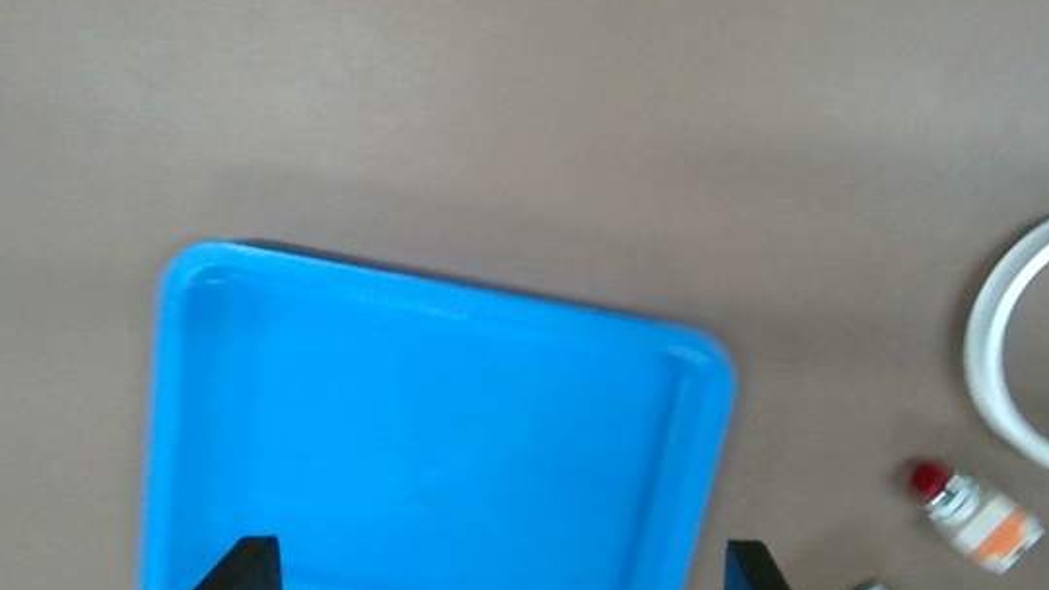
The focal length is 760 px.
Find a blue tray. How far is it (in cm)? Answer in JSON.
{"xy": [700, 406], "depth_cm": 43.9}
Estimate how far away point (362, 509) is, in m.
0.49
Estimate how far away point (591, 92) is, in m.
0.43
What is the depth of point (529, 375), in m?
0.46
